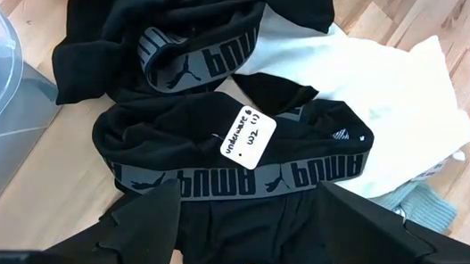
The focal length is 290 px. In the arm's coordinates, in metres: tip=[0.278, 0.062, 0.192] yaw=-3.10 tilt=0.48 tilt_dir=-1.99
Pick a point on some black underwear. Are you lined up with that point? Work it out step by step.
Black underwear: at (229, 176)
Spot straight below the gripper: (195, 182)
Error right in the image ≈ 0.030 m
Error up in the image ≈ 0.006 m
Image right, in the arm's axes = (cos(yaw), sin(yaw)) = (cos(-3.10), sin(-3.10)) = (-0.999, -0.042)
Image up, in the arm's axes = (-sin(yaw), cos(yaw)) = (0.042, -0.999)
Move = error right × image right + error up × image up = 0.030 × (-0.999, -0.042) + 0.006 × (0.042, -0.999) = (-0.030, -0.007) m
Target = tip + move = (0.278, 0.062) + (-0.030, -0.007) = (0.248, 0.055) m
Distance to move = √((-0.030)² + (-0.007)²) = 0.031 m
Lined up (within 0.02 m)? 0.031 ≥ 0.02, so no
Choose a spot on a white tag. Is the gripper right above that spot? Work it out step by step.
White tag: at (247, 136)
Spot straight below the gripper: (195, 182)
Error right in the image ≈ 0.046 m
Error up in the image ≈ 0.040 m
Image right, in the arm's axes = (cos(yaw), sin(yaw)) = (cos(-3.10), sin(-3.10)) = (-0.999, -0.042)
Image up, in the arm's axes = (-sin(yaw), cos(yaw)) = (0.042, -0.999)
Move = error right × image right + error up × image up = 0.046 × (-0.999, -0.042) + 0.040 × (0.042, -0.999) = (-0.044, -0.042) m
Target = tip + move = (0.278, 0.062) + (-0.044, -0.042) = (0.234, 0.020) m
Distance to move = √((-0.044)² + (-0.042)²) = 0.061 m
Lined up (within 0.02 m)? 0.061 ≥ 0.02, so no
